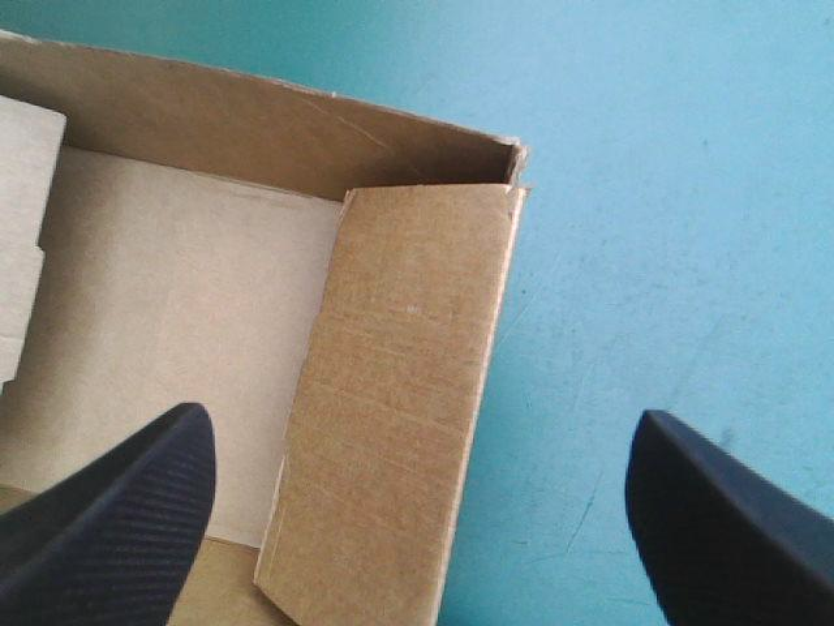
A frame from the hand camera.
Operator: I want to know how far the brown board box at (276, 253) is from the camera. (in cm) Round it.
Robot: About 33 cm
Operator: What left-right shift would put the TCP in line with the brown board box at (276, 253) in cm? Round it.
Robot: 7 cm to the left
